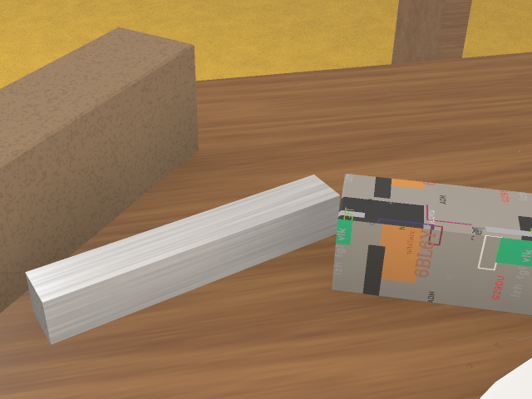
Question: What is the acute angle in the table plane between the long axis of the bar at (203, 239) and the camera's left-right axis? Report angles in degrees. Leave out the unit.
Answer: 32

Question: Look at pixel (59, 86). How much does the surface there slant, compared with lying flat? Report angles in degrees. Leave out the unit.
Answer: 0

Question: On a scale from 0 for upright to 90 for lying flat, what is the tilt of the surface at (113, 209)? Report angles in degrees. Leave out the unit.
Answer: 0

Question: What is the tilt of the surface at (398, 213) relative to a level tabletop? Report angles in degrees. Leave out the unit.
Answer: 0

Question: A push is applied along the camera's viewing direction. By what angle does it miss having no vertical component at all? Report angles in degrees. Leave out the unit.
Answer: 34

